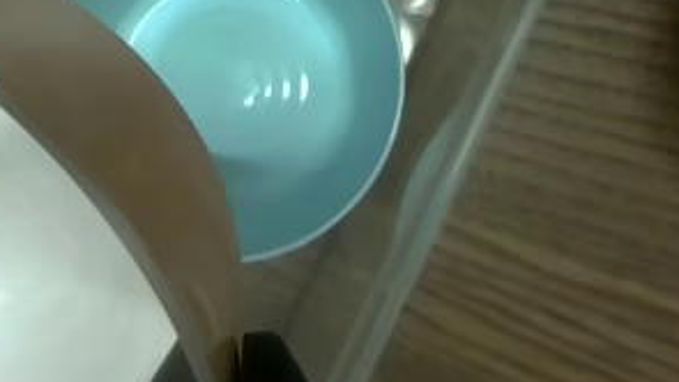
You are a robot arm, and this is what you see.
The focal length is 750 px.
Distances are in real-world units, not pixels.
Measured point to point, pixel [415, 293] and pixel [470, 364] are 3.3 cm apart.
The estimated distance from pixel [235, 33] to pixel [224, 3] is 1.2 cm.
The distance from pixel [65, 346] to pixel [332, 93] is 15.3 cm.
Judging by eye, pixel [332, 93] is 27.0 cm from the camera.
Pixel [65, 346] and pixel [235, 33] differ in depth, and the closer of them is pixel [65, 346].
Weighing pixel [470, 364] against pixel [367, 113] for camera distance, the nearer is pixel [367, 113].
